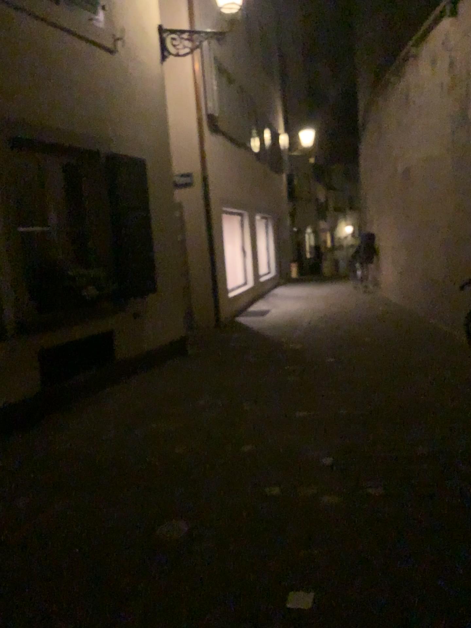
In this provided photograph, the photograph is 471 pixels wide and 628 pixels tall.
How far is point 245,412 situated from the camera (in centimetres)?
462

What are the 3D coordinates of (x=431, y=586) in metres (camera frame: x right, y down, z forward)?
(0.83, 1.18, 2.24)

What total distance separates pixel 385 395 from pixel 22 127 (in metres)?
3.94

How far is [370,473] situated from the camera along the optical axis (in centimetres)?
325

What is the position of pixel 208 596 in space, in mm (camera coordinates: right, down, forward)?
(-112, 1251, 2297)

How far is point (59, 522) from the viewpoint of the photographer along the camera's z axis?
9.64 feet

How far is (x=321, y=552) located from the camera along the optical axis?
2.52 meters

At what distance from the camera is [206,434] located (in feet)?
13.7

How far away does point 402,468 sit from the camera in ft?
10.8

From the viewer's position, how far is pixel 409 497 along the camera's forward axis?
2918mm

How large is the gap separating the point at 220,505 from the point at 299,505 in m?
0.45

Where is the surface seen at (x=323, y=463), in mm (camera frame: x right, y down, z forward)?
(585, 1025, 3473)

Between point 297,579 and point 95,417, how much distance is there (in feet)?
8.83

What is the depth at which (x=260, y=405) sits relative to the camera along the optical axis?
479 centimetres

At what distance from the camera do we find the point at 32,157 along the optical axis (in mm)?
4684

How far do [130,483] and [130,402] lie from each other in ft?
5.25
